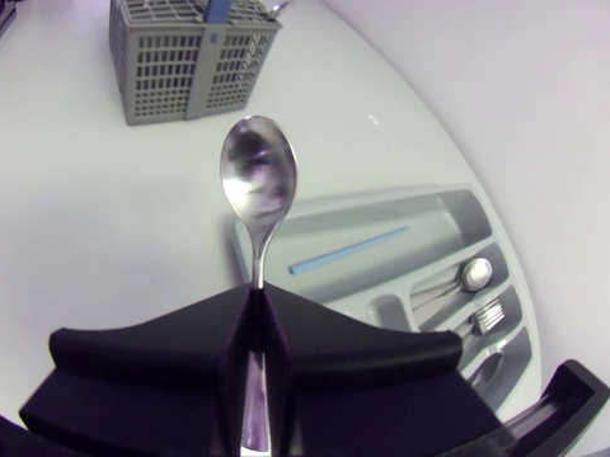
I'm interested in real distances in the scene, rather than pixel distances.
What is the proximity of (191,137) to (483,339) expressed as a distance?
43.4cm

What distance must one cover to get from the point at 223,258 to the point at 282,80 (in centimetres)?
29.5

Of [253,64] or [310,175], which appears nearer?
[253,64]

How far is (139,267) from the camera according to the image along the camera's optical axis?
0.632 ft

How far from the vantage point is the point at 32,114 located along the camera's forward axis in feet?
0.62

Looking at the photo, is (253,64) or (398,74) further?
(398,74)

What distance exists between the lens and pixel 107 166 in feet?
0.70

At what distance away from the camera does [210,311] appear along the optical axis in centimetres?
6.5

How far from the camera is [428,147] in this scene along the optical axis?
1.618 feet

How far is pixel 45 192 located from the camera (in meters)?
0.17

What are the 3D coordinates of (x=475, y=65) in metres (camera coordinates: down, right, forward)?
(-0.346, 0.397, 0.484)

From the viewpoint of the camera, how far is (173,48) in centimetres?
18.7

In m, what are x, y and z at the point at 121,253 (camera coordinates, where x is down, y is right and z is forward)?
(0.021, -0.140, 0.190)

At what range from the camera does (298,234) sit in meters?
0.26

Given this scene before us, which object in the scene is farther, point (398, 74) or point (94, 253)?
point (398, 74)

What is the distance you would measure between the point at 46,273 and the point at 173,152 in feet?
0.54

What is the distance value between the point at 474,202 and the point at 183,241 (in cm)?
38.5
